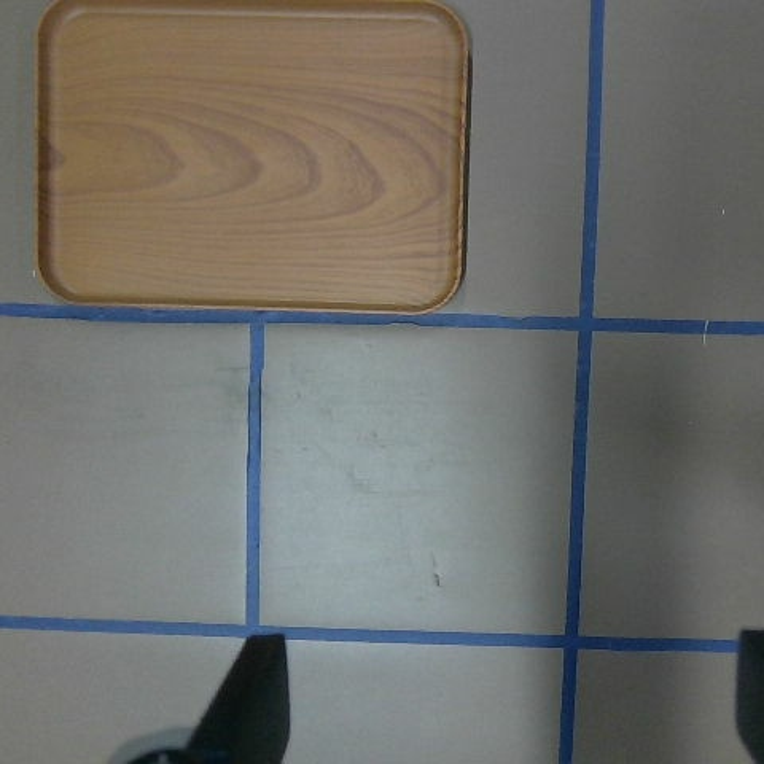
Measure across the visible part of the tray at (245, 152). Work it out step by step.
Actual size ≈ 31.0 cm
Opposite edges: (39, 153), (466, 156)
Size in the image = √((466 − 39)² + (156 − 153)²) = 427 px
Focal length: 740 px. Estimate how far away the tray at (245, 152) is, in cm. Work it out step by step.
Distance from the camera = focal length × actual size / size in the image = 740 × 31.0 / 427 = 53.7 cm
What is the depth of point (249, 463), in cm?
54.9
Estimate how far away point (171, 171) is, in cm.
53.4
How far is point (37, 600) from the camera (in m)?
0.56
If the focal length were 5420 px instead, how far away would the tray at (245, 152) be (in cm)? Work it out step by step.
Distance from the camera = focal length × actual size / size in the image = 5420 × 31.0 / 427 = 393.5 cm
